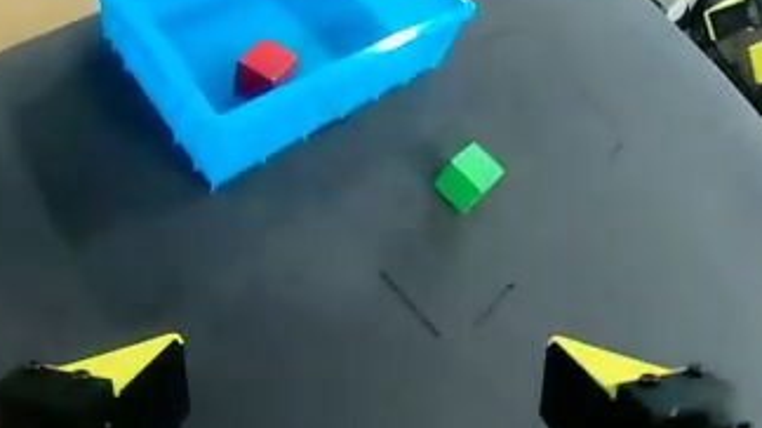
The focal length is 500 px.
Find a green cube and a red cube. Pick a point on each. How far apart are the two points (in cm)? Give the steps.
Green cube: at (469, 177), depth ~ 31.2 cm
Red cube: at (271, 59), depth ~ 31.4 cm
Difference in the image plane ~ 14.9 cm
Depth difference = 31.4 - 31.2 = 0.2 cm
Distance = sqrt(difference in the image plane**2 + depth difference**2) = sqrt(14.9**2 + 0.2**2) = 14.9 cm
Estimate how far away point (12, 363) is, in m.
0.192
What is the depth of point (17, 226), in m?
0.235
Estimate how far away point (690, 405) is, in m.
0.062
